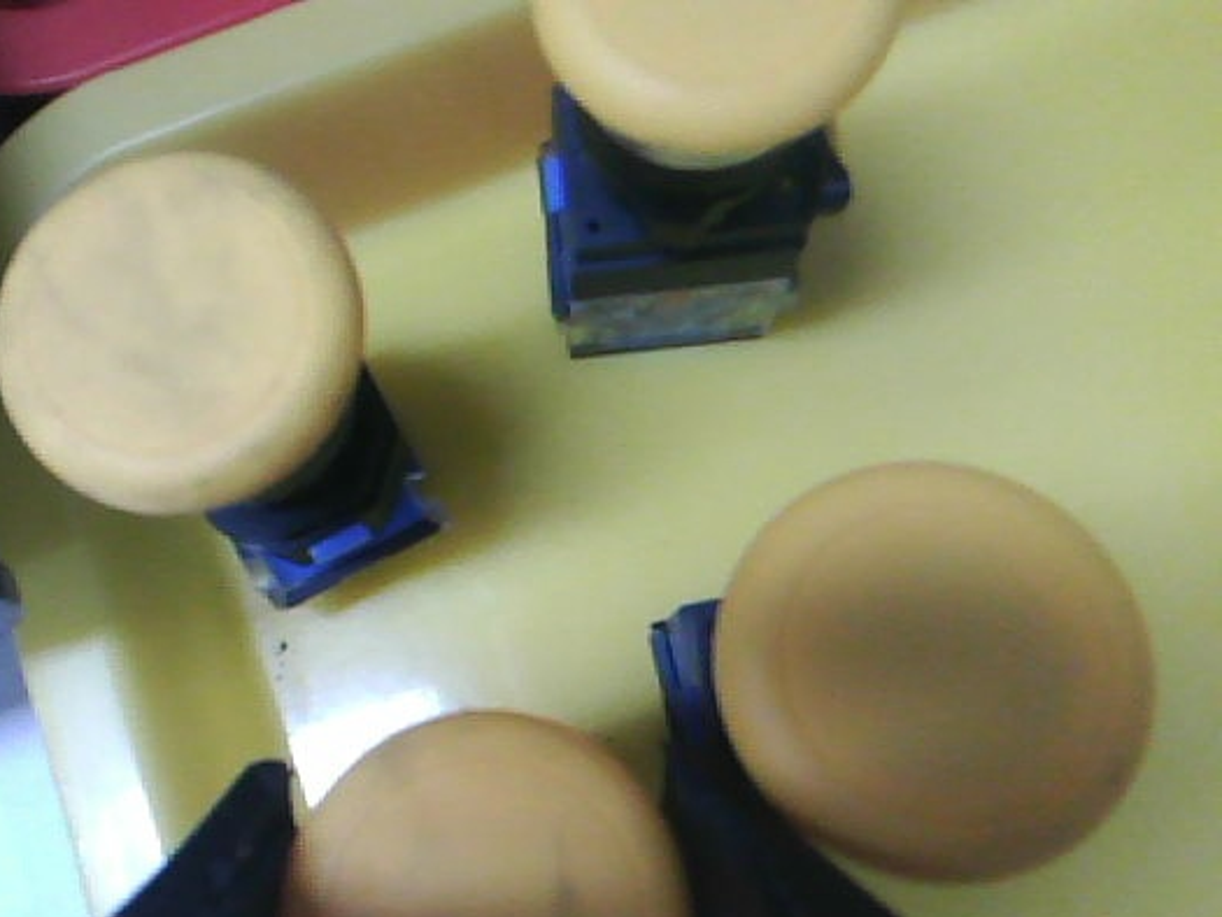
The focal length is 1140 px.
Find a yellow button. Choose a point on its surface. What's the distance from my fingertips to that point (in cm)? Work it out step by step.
Where the fingertips would meet: at (492, 843), depth ≈ 11.7 cm
Yellow button: at (180, 324), depth ≈ 11.7 cm
Ahead = object depth − fingertip depth = 11.7 − 11.7 = 0.0 cm
Right of the fingertips ≈ -3.2 cm
Down from the fingertips ≈ -5.3 cm
Distance = √(ahead² + right² + down²) = √(0.0² + (-3.2)² + (-5.3)²) = 6.2 cm
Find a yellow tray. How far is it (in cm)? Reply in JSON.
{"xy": [1013, 296], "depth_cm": 19.0}
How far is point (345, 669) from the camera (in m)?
0.185
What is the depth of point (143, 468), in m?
0.115
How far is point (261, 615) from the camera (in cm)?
18.6
